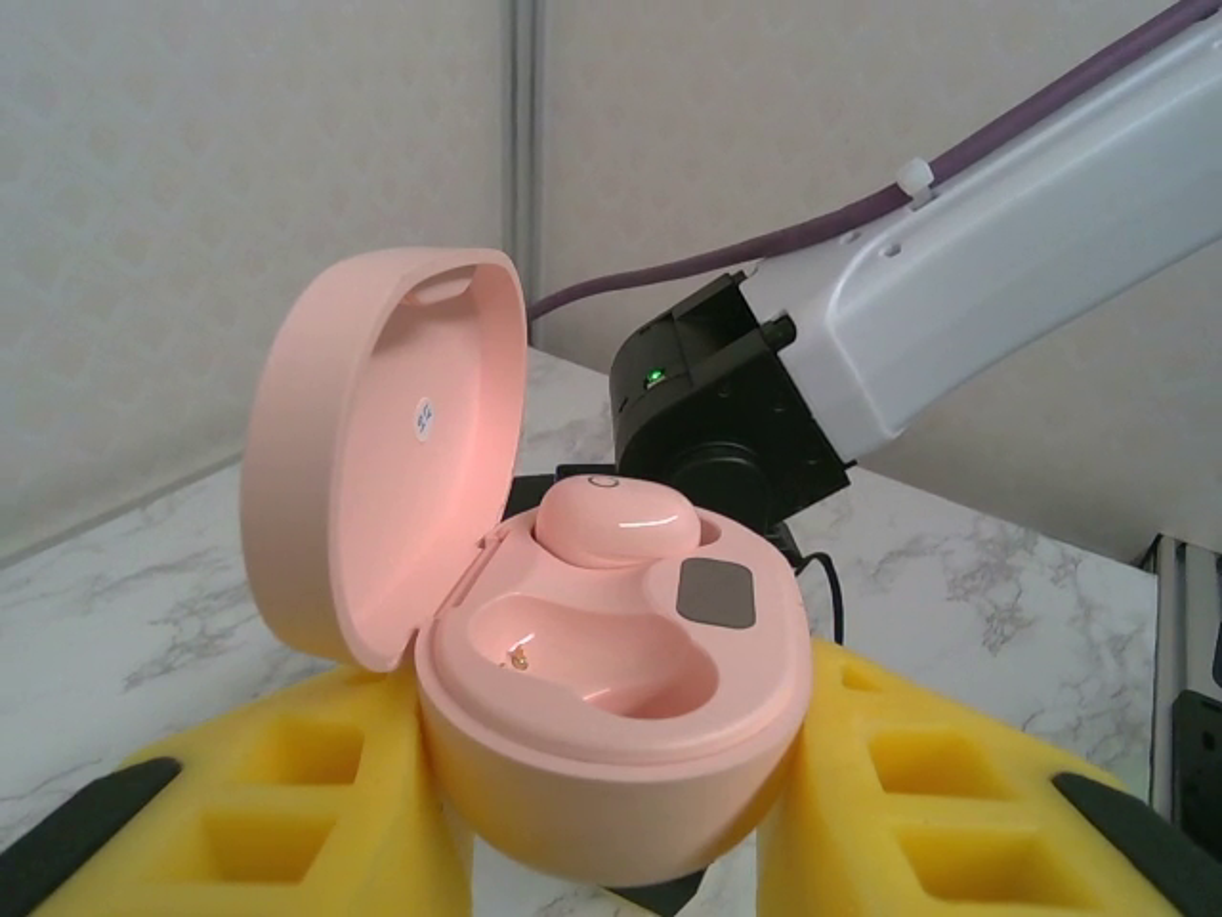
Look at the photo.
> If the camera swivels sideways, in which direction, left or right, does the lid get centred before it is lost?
Left
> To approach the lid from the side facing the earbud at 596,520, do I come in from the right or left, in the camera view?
Right
